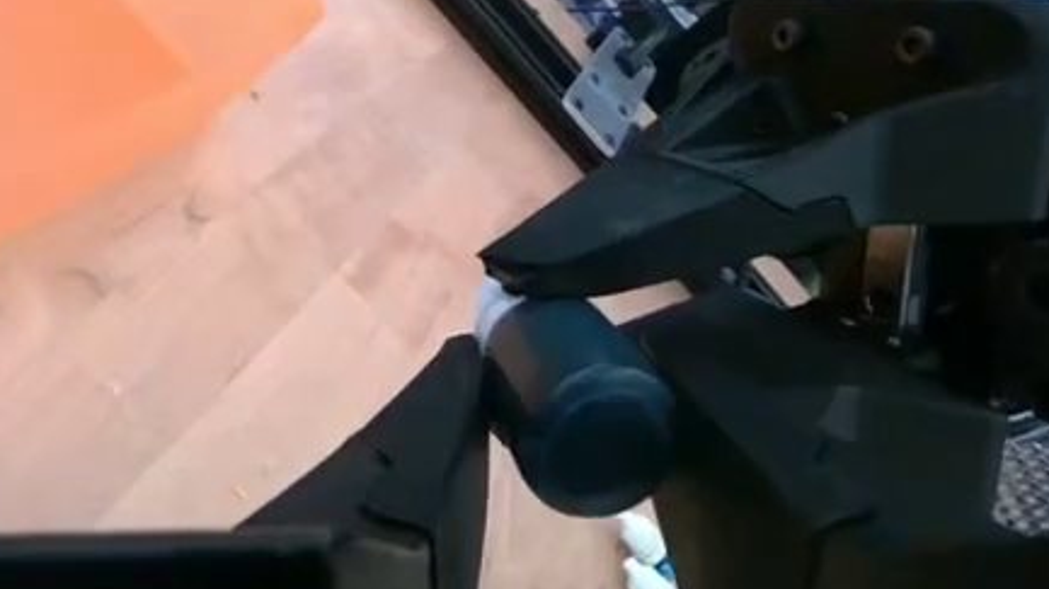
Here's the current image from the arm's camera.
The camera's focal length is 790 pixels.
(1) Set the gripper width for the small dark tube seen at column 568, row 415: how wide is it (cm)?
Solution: 1.9 centimeters.
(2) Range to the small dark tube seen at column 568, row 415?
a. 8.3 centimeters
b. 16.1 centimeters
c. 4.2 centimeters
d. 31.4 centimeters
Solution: a
